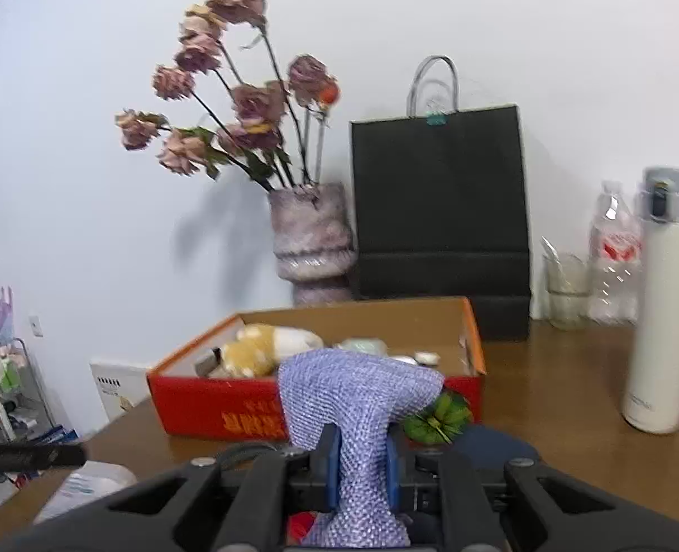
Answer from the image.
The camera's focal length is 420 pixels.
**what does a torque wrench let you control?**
How tightly a fastener is turned

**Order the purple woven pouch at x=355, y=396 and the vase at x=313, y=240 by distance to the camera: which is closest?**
purple woven pouch

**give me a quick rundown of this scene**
The gripper is in front of a brown table, with a light purple textured cloth item at its jaws. Behind it are various household things set against a plain pale wall.

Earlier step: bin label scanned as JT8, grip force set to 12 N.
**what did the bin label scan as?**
The bin label scanned as JT8.

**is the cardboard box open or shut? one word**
Open

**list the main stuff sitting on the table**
There's a red box, a vase of dried-looking flowers, a black paper bag, a glass, a plastic bottle and a white flask.

